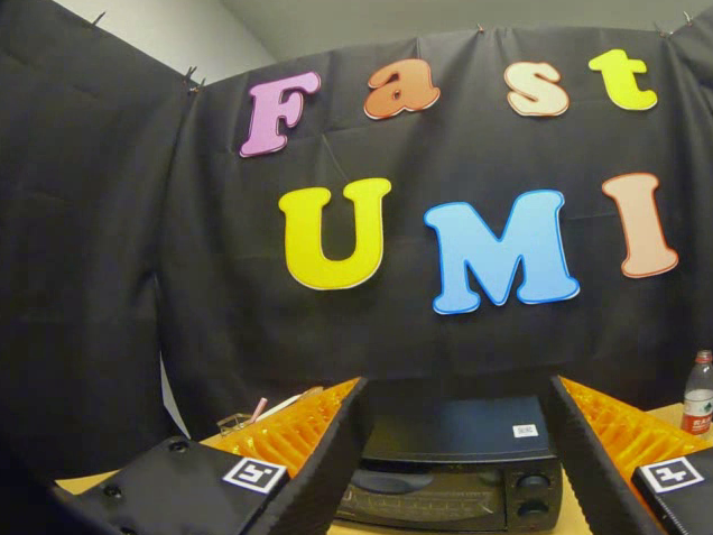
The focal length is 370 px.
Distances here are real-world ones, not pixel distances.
So how far is the spot at pixel (673,40) from the spot at pixel (637,451)? Tell me briefly.
It's about 1469 millimeters.
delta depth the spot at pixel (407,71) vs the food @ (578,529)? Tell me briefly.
No food in view, so I can't say.
Find the black box-shaped metal toaster oven and give the pixel.
(453,480)
Okay, the spot at pixel (419,93) versus the spot at pixel (644,169): which one's closer to the camera? Tell me briefly.
The spot at pixel (644,169) is closest.
